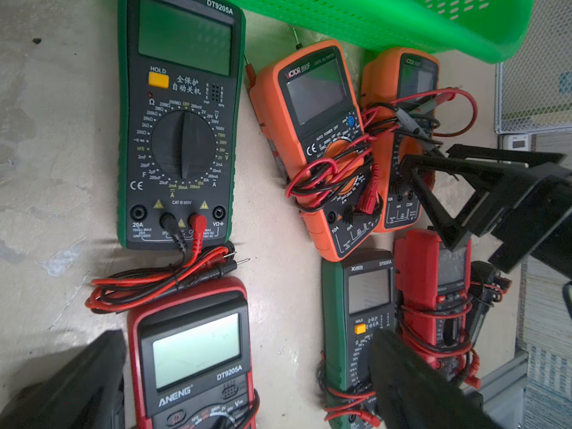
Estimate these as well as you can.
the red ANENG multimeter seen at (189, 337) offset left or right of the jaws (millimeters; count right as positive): -40
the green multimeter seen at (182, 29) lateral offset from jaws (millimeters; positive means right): -44
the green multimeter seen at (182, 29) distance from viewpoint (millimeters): 172
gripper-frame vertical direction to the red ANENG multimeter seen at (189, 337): down
